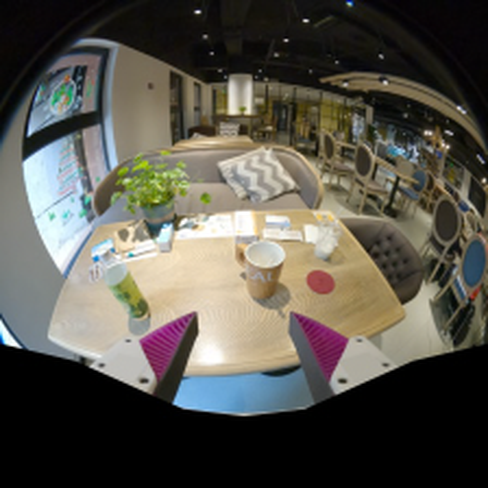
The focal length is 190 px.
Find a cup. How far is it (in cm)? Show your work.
Position in the image: (271, 258)
Edges: (260, 242), (260, 297)
Size in the image = 297 - 242 = 55 px
Physical size ≈ 13.5 cm
Depth = focal length * physical size / size in the image = 190 * 13.5 / 55 = 46.6 cm
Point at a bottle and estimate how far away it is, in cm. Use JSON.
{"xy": [118, 277], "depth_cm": 31.8}
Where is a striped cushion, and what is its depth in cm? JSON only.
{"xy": [262, 177], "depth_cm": 135.7}
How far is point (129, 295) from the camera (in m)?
0.35
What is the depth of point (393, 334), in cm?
95.6
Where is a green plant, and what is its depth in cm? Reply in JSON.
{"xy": [149, 186], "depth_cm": 58.6}
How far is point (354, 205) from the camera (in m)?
2.53
